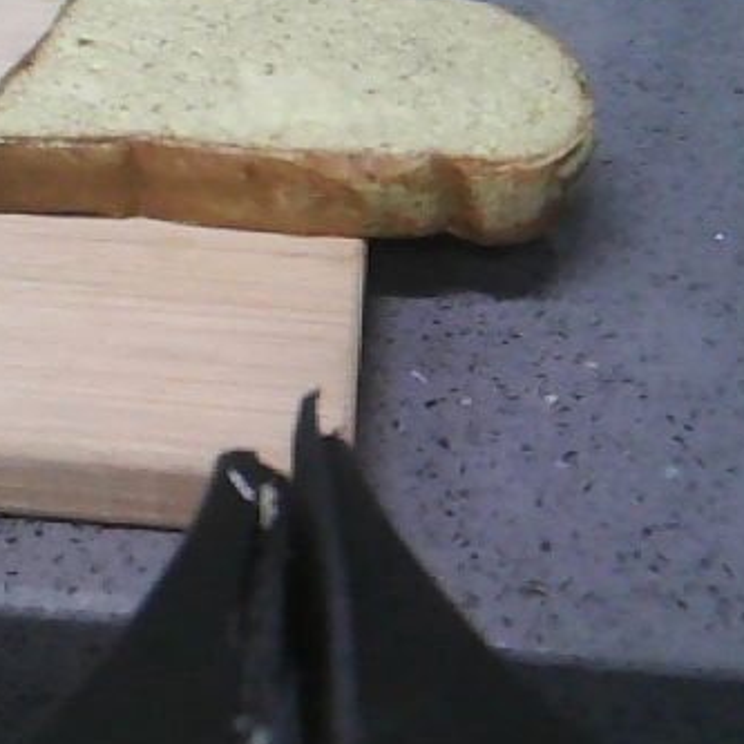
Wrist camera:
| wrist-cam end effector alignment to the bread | Left 2 millimetres, then up 7 millimetres. |
